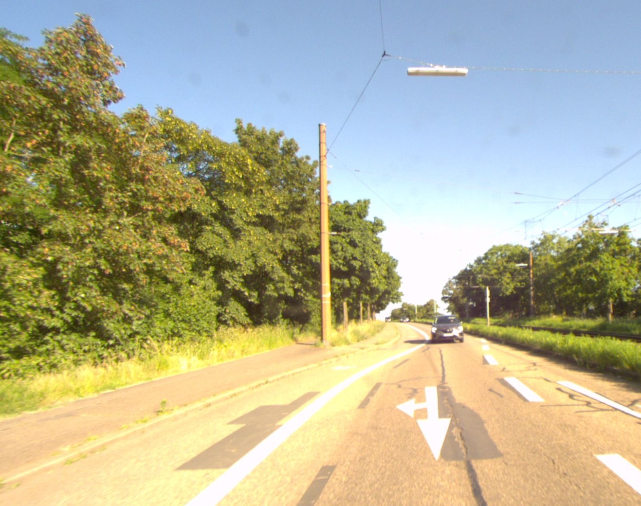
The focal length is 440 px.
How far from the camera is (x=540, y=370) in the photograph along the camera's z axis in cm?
1052

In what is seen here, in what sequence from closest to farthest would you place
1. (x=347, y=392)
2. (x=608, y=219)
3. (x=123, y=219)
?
(x=347, y=392) < (x=123, y=219) < (x=608, y=219)

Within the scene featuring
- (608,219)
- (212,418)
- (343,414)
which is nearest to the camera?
(343,414)

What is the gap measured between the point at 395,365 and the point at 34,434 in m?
9.65

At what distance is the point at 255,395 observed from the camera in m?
10.5

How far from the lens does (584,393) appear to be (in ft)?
23.4

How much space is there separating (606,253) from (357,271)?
26.5 meters

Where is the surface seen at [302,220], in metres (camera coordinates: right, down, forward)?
(-0.72, -1.84, 28.16)

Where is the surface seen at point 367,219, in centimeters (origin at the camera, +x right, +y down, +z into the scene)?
(317, -206, 2842)

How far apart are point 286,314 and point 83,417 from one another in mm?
24183

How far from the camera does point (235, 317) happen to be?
24.3 m

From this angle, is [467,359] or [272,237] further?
[272,237]

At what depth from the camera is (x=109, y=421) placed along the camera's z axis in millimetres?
8118

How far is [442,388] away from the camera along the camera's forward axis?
8863 millimetres

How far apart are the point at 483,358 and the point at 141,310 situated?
38.1ft

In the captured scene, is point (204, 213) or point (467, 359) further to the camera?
point (204, 213)

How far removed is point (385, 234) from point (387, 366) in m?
10.3

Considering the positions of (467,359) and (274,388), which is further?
(467,359)

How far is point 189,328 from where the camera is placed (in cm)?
1858

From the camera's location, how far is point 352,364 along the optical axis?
1611cm

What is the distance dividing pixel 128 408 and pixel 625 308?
56.1 m

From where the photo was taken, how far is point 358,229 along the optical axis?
27.3m

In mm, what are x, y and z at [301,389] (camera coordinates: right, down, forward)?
(-412, 3324, 10879)
